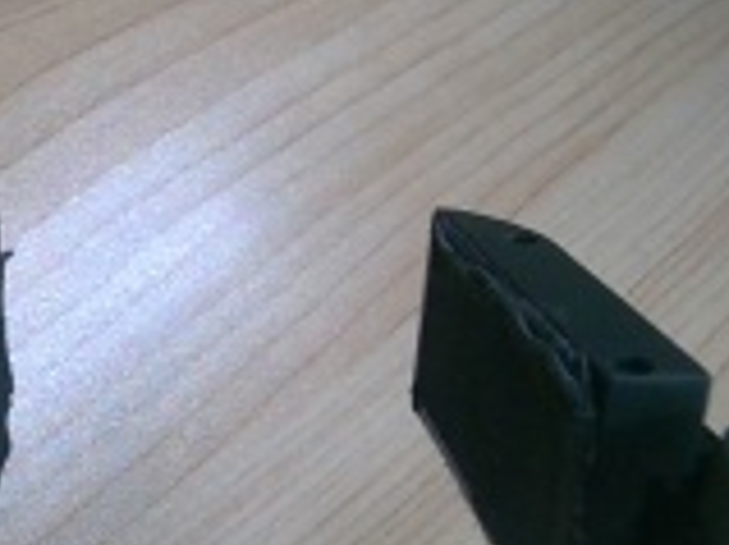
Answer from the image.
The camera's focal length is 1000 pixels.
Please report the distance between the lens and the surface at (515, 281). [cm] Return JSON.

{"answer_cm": 9.6}

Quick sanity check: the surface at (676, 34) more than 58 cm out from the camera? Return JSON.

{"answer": false}

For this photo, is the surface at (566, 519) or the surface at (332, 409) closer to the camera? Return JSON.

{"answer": "surface at (566, 519)"}

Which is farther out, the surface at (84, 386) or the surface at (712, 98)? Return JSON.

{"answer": "surface at (712, 98)"}

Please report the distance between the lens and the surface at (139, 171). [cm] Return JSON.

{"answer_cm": 17.4}

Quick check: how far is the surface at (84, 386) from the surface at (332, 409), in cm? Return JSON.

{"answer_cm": 4.2}

